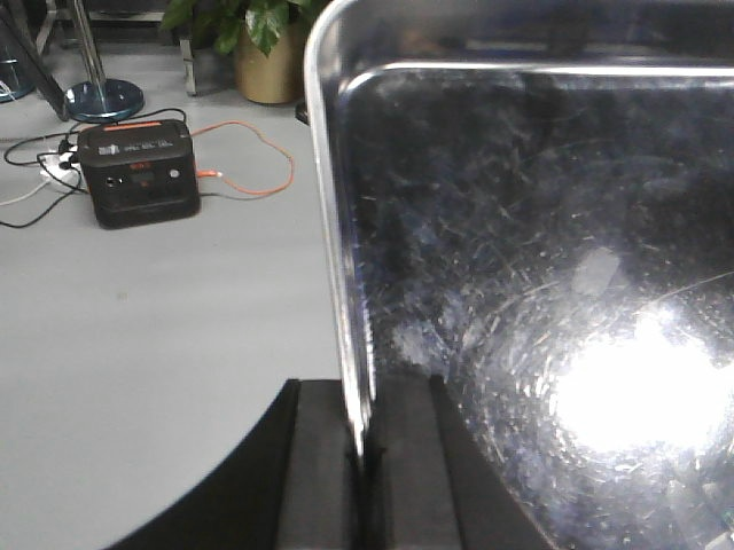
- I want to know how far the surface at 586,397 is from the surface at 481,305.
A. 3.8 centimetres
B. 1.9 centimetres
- A
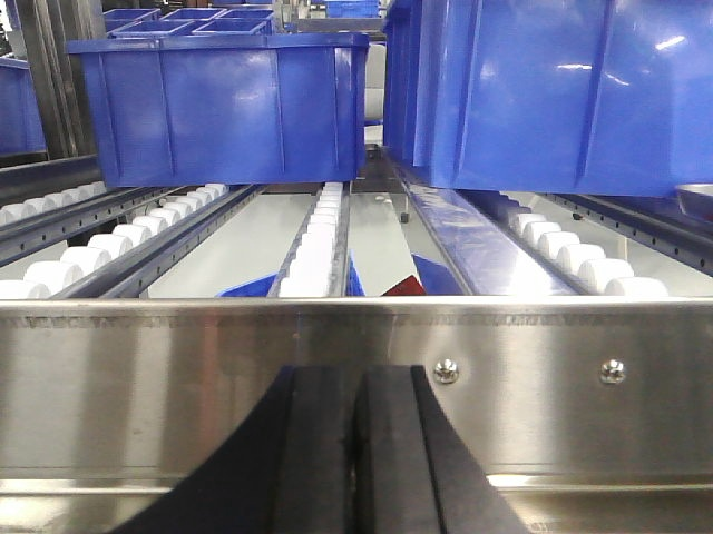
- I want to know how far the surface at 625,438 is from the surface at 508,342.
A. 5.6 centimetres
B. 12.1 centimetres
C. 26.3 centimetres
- A
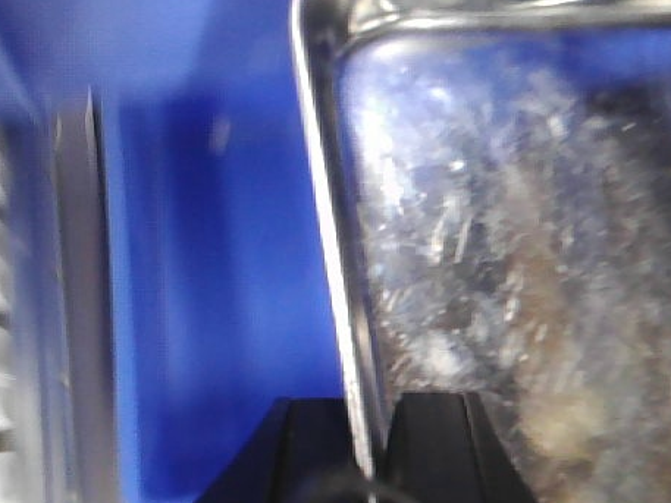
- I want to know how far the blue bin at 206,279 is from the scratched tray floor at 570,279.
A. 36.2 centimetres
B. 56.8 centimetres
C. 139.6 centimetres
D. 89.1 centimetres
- B
